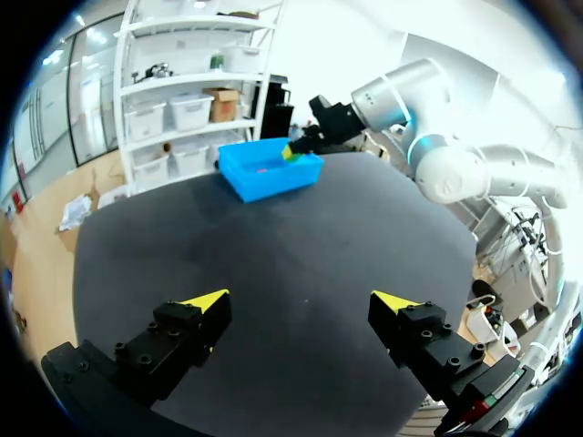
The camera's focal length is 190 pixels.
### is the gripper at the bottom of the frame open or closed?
Open, jaws spread apart.

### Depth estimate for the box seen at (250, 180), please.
14.8 in

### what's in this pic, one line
A wrist camera view over a dark table, with a white robot arm reaching to a blue bin at the far side and shelves behind it.

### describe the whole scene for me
Fisheye view over a mostly bare dark table, with two black gripper fingers with yellow tips in the foreground. At the far side a white robot arm holds its black gripper at a blue bin. Behind are white shelves with plastic bins and a cardboard box, glass panels on the left, and cables and clutter on the right.

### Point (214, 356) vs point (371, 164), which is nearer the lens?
Point (214, 356)

